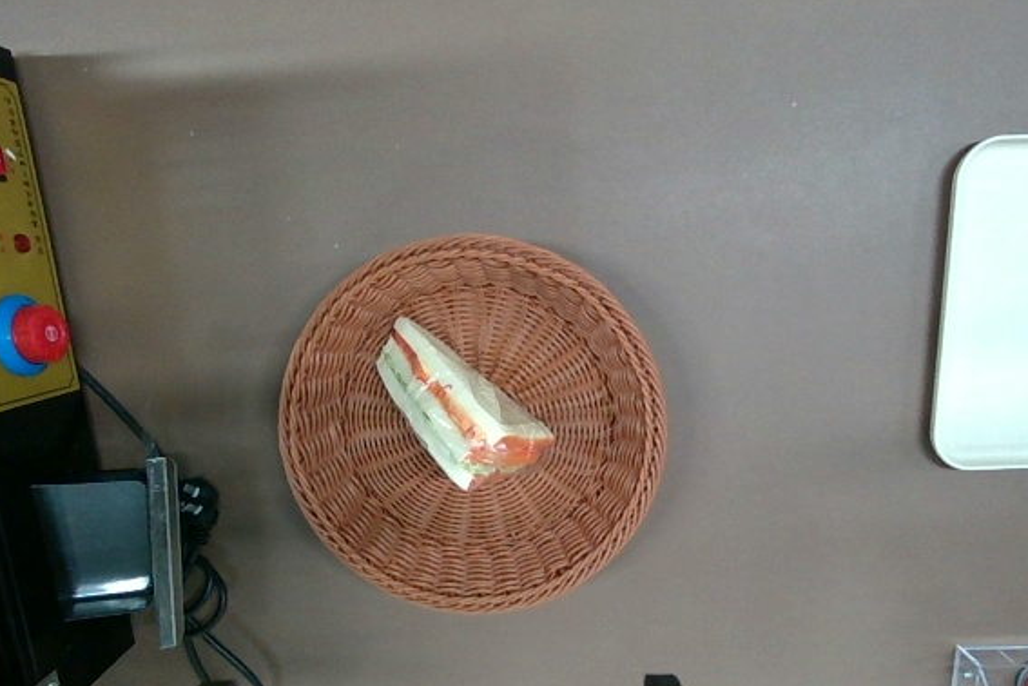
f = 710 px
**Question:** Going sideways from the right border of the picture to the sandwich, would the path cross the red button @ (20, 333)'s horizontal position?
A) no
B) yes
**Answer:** A

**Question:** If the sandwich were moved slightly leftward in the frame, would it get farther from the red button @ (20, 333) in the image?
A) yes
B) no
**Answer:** B

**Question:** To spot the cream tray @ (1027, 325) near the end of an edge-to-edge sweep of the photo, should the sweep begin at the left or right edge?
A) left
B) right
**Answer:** A

